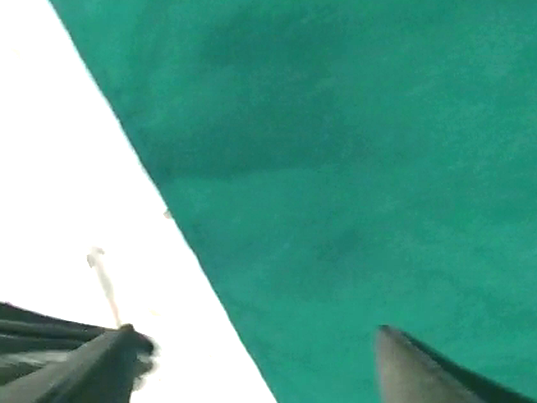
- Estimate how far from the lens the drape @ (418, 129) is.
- around 24.7 centimeters
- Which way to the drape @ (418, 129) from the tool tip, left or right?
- right
